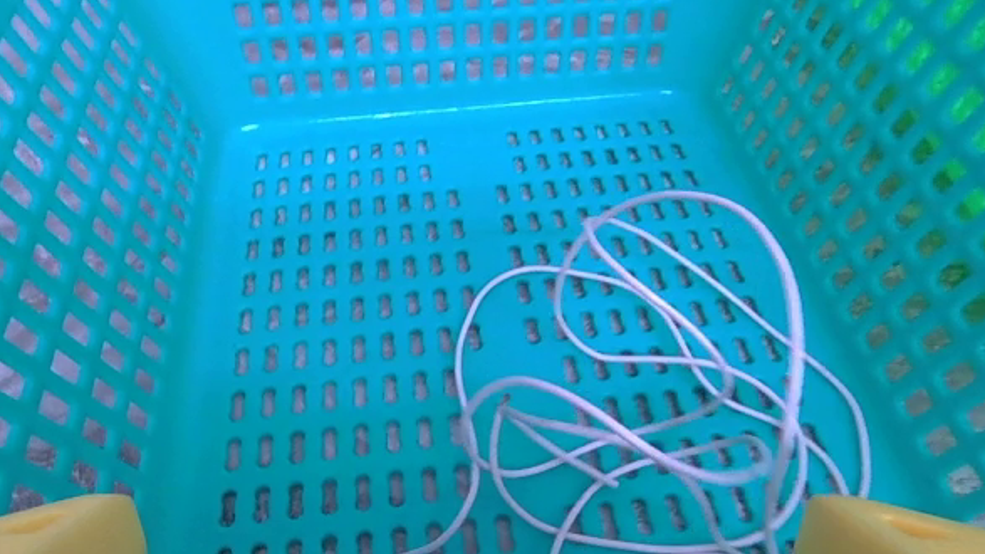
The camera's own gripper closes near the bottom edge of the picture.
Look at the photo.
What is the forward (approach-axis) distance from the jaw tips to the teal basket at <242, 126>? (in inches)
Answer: roughly 7.9 inches
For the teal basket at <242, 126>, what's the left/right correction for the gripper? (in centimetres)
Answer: left 9.2 centimetres
